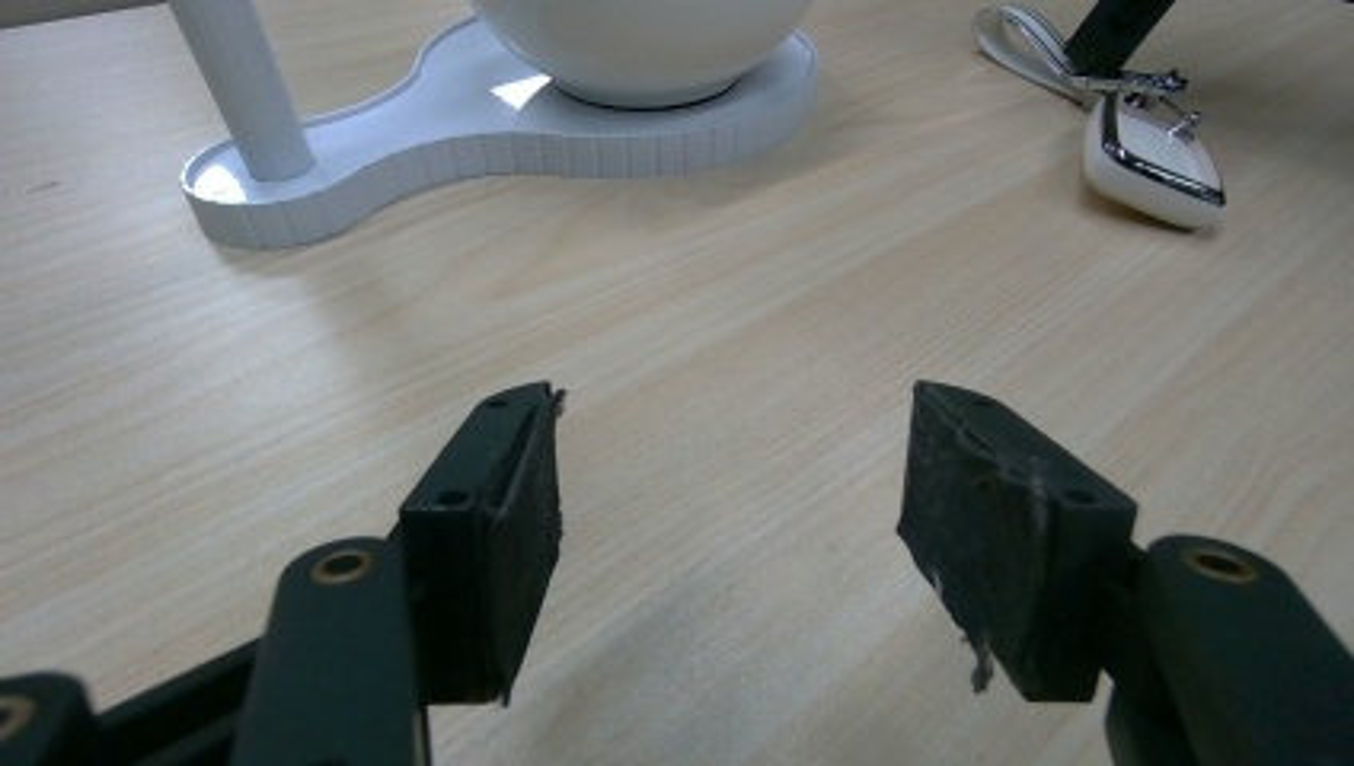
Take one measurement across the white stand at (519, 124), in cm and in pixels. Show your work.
Real span: about 19.6 cm
Endpoints: (228, 124), (803, 124)
Apparent span = 803 - 228 = 575 px
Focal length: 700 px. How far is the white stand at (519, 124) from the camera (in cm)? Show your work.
Depth = focal length * real span / apparent span = 700 * 19.6 / 575 = 23.9 cm
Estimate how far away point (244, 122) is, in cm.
20.4
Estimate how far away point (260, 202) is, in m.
0.21
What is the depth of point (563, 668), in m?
0.12
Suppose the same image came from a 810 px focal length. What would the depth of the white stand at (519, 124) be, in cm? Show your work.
Depth = focal length * real span / apparent span = 810 * 19.6 / 575 = 27.6 cm
